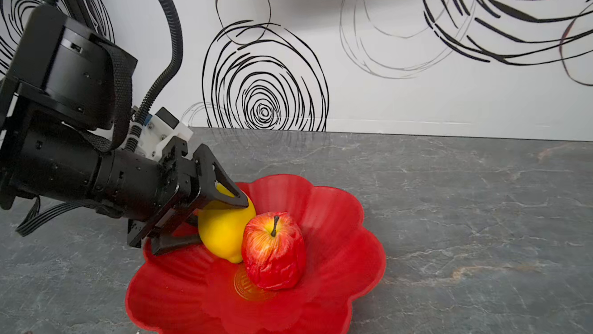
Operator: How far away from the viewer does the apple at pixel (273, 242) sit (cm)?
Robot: 28.4 centimetres, roughly.
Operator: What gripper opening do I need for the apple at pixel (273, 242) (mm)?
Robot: Probably around 63 millimetres.
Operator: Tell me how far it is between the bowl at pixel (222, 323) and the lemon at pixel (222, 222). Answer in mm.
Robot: Roughly 99 millimetres.
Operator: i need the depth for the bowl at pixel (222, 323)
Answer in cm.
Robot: Roughly 30.2 centimetres from the viewpoint.
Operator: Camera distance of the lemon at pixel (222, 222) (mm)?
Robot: Depth: 333 millimetres.
